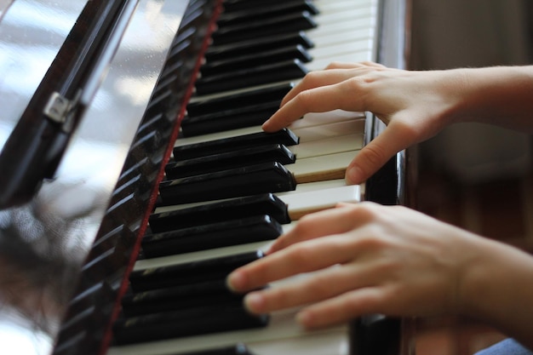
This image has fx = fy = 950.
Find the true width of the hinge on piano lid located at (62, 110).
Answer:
0.9 inches
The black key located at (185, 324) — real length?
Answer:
3.6 inches
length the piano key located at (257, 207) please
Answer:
5.6 inches
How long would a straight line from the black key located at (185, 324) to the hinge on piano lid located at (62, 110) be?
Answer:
6.5 inches
